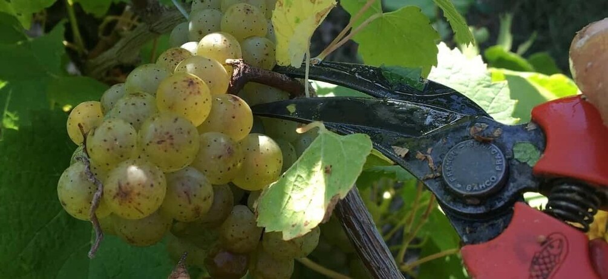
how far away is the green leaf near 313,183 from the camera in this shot 0.213 metres
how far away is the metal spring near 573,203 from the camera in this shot 0.216 metres
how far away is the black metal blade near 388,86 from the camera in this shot 0.250 metres
